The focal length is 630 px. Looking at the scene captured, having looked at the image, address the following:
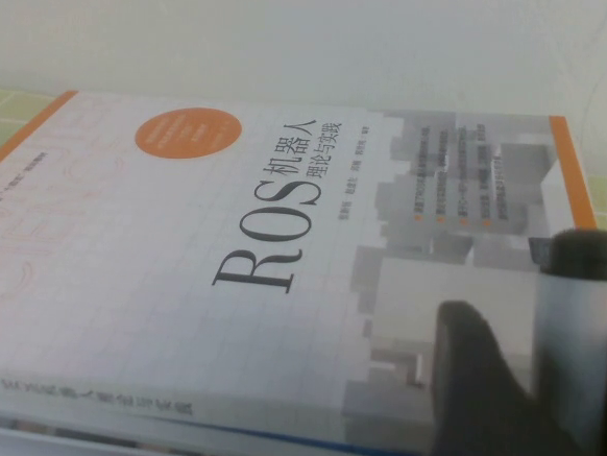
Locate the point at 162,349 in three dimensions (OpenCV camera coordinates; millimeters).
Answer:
(-45, 38, 200)

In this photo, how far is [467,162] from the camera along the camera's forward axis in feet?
0.916

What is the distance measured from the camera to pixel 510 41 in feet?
1.215

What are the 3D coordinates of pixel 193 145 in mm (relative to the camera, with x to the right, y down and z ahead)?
(-53, -40, 303)

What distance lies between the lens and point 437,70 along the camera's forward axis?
1.296 ft

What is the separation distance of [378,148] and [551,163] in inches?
2.97

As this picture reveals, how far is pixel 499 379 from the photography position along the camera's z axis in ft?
0.277

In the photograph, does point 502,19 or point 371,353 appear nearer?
point 371,353

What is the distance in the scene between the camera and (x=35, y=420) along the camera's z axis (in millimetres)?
211

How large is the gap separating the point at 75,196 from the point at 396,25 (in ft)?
0.730

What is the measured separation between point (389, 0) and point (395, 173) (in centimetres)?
15.6

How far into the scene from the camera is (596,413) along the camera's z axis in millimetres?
102

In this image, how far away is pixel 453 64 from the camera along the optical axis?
0.390 metres

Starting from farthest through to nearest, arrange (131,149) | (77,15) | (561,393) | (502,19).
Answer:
1. (77,15)
2. (502,19)
3. (131,149)
4. (561,393)

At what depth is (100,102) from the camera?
34.5 cm

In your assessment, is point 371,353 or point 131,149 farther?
point 131,149

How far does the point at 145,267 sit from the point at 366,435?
0.103m

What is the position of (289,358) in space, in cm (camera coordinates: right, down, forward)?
(-0.4, 4.0, 19.3)

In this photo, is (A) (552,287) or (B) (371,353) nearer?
(A) (552,287)

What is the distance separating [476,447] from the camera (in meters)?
0.068

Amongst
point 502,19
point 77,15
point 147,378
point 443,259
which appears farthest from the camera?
point 77,15

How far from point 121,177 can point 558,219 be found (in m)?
0.184

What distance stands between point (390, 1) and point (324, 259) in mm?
216
